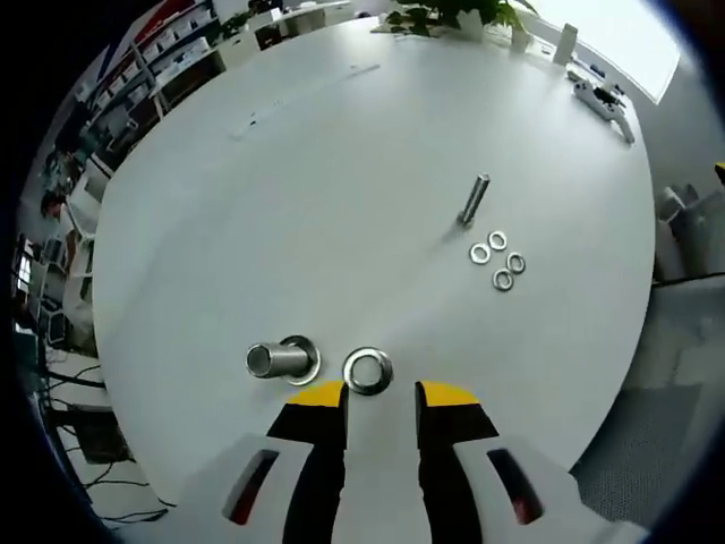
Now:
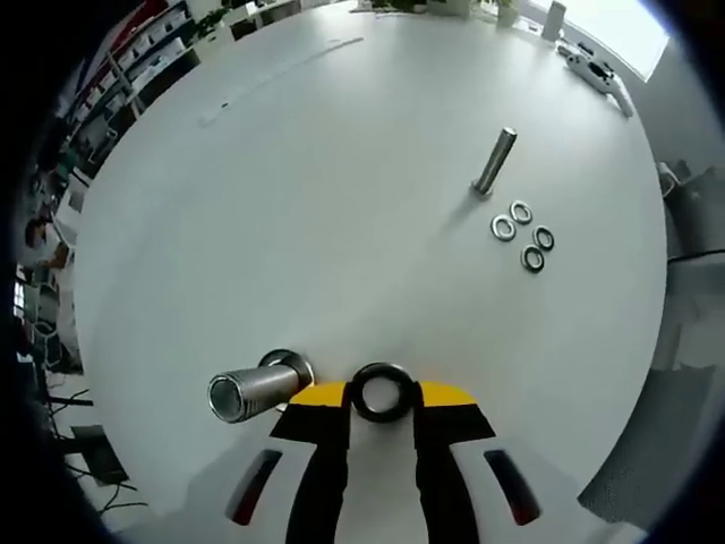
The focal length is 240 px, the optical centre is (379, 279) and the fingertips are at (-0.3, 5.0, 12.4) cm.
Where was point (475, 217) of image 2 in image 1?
[457, 242]
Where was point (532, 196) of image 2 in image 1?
[512, 227]
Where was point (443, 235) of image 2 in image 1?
[430, 255]
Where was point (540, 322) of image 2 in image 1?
[507, 333]
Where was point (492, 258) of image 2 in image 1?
[468, 278]
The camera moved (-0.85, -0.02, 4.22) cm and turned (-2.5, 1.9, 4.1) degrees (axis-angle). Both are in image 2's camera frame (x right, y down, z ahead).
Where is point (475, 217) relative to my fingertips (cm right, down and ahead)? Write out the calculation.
Same point in image 1: (457, 242)
Lens distortion: too large to triangulate
Estimated depth: about 15.0 cm
Right of the camera: about 6.5 cm
Down from the camera: about -4.2 cm
From the fingertips = (right, down, depth) - fingertips = (6.5, -4.2, 15.0) - (-0.3, 5.0, 12.4) = (6.8, -9.2, 2.6) cm
Between the fingers? no
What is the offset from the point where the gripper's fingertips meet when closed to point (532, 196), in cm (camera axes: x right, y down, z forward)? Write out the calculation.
Same point in image 1: (512, 227)
Lens distortion: too large to triangulate
Estimated depth: about 15.3 cm
Right of the camera: about 12.1 cm
Down from the camera: about -6.5 cm
From the fingertips = (right, down, depth) - fingertips = (12.1, -6.5, 15.3) - (-0.3, 5.0, 12.4) = (12.4, -11.5, 2.9) cm
Between the fingers? no
